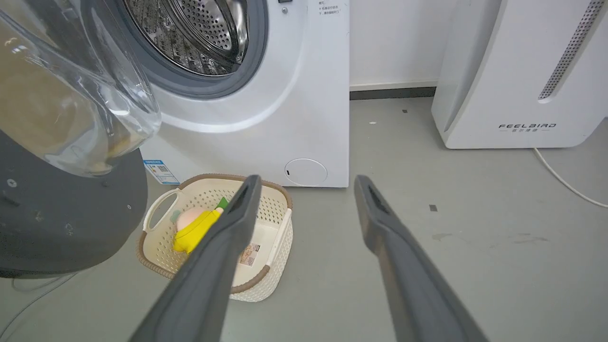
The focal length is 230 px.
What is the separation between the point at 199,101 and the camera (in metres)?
0.52

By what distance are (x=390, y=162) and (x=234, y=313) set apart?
1.910 feet

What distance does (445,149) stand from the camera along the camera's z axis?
0.73m

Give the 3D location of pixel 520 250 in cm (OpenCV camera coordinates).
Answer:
(47.5, 17.8, 49.2)

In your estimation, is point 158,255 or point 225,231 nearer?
point 225,231

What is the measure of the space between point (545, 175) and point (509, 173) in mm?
90

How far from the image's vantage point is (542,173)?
2.017ft

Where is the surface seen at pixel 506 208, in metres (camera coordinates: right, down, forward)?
(0.506, 0.098, 0.565)

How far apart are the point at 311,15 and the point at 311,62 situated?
72mm

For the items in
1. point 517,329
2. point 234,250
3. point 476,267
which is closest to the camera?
point 234,250

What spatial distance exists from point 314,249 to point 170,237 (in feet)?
1.09

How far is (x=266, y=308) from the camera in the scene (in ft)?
1.59

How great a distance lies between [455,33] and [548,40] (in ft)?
0.69

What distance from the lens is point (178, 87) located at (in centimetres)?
50.6

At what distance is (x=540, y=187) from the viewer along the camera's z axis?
1.921ft

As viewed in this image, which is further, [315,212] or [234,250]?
[315,212]

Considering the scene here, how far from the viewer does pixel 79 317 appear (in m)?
0.52

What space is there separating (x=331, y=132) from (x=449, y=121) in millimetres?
415

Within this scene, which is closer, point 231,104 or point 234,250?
point 234,250

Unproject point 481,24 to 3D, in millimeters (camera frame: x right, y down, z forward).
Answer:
(389, -313, 490)

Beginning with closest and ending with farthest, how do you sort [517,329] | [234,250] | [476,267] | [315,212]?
[234,250] → [517,329] → [476,267] → [315,212]

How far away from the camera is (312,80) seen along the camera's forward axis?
1.413 feet

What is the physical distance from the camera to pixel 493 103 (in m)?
0.57
